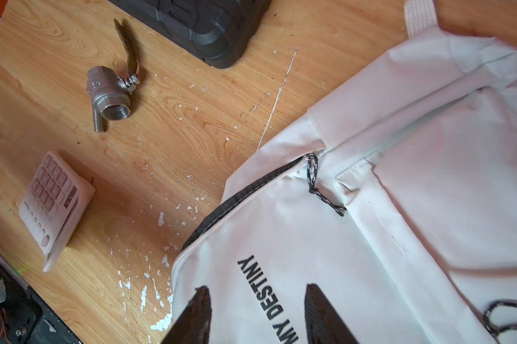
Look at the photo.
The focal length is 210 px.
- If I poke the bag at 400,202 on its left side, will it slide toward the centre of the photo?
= no
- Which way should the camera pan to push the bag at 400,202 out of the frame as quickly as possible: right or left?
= left
